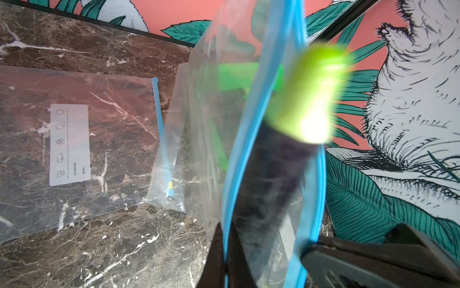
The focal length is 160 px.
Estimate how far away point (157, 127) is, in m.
0.37
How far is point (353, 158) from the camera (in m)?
0.56
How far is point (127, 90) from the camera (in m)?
0.36
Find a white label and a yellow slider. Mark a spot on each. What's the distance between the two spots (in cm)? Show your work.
White label: at (69, 145), depth ≈ 28.9 cm
Yellow slider: at (170, 186), depth ≈ 34.8 cm
Gap in the image plane ≈ 18.2 cm
Depth gap = 34.8 − 28.9 = 5.9 cm
Total distance = √(gap in the image plane² + depth gap²) = √(18.2² + 5.9²) = 19.1 cm
